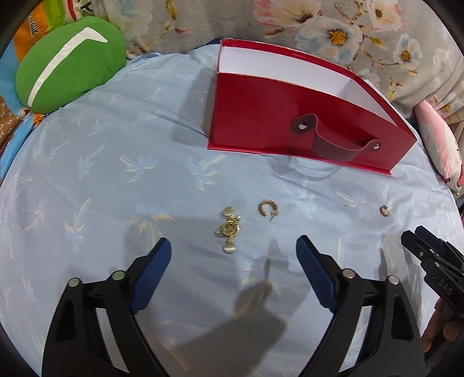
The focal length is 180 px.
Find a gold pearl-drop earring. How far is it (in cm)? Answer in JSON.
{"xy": [228, 229], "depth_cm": 14.8}
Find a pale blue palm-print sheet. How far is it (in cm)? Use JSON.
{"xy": [101, 180], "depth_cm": 16.3}
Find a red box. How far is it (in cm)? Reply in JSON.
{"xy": [278, 128], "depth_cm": 18.2}
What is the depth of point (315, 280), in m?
0.079
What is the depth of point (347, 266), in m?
0.138
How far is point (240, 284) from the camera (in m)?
0.125
